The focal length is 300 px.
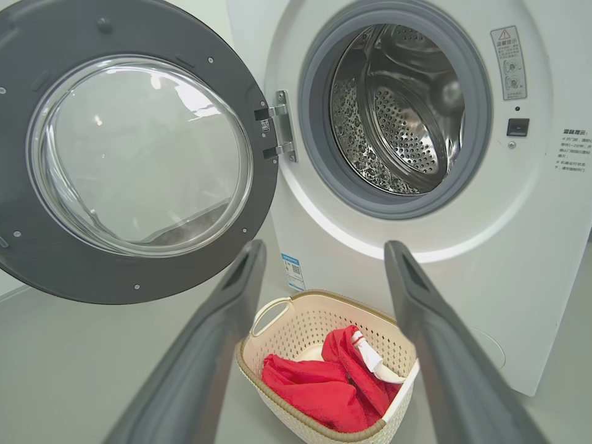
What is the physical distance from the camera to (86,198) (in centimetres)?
41.2

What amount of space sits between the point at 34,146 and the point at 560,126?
0.606 metres

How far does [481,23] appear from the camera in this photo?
1.161ft

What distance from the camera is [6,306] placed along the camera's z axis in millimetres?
1091

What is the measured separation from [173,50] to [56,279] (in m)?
0.353

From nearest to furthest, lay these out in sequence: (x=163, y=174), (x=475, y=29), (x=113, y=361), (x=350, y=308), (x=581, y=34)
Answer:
1. (x=581, y=34)
2. (x=475, y=29)
3. (x=163, y=174)
4. (x=350, y=308)
5. (x=113, y=361)

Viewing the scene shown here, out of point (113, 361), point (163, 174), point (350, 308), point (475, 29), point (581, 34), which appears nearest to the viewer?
point (581, 34)

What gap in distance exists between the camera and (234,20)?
21.90 inches

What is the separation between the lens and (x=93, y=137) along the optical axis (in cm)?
40.4

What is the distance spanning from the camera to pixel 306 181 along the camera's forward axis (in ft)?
2.120

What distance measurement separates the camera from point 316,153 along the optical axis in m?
0.603

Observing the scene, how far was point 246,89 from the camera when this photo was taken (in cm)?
54.3

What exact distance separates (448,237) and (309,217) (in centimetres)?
28.4

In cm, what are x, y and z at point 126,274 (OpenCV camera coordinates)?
(-25.7, 8.1, 46.7)

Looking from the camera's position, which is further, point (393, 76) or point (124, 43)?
point (393, 76)

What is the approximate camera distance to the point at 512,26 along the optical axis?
33.3 cm

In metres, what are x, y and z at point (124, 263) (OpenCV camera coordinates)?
(-0.257, 0.063, 0.461)

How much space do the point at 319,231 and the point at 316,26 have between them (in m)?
0.365

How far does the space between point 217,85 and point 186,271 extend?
0.307 metres

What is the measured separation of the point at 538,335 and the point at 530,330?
0.57 inches

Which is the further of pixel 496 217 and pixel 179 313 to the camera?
pixel 179 313

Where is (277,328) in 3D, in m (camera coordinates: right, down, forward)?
(-0.039, 0.219, 0.611)

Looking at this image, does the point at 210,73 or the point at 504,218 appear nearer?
the point at 504,218
